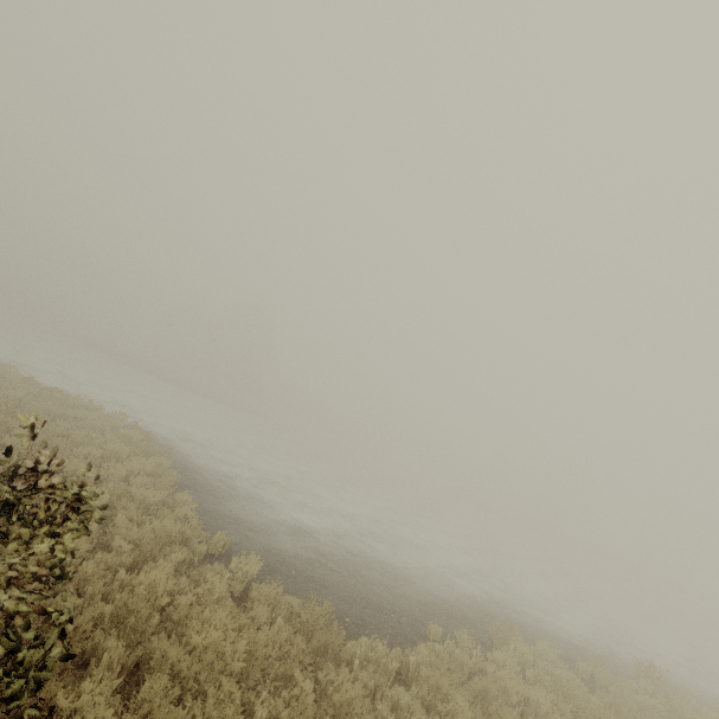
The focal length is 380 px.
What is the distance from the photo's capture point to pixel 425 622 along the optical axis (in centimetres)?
897

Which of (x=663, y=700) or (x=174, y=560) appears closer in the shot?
(x=174, y=560)

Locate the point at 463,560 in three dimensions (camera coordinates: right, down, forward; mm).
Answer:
(4916, 9563, 17730)

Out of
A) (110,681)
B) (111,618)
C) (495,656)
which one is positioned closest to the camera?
(110,681)

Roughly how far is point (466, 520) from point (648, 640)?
60.7 ft

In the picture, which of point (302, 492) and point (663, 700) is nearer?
point (663, 700)

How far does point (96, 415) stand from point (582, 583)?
31.3m

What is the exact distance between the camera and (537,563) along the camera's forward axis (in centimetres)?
2717

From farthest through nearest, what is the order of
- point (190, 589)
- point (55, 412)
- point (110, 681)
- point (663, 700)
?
point (55, 412)
point (663, 700)
point (190, 589)
point (110, 681)

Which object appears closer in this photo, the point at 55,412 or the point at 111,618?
the point at 111,618

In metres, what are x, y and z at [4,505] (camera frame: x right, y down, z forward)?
(-2.69, 1.11, 2.84)

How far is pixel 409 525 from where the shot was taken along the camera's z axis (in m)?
21.4

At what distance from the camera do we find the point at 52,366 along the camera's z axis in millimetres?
24915

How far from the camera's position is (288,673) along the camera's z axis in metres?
5.07

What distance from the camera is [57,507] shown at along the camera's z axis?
3.01 metres

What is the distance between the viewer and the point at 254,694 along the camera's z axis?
4704 mm
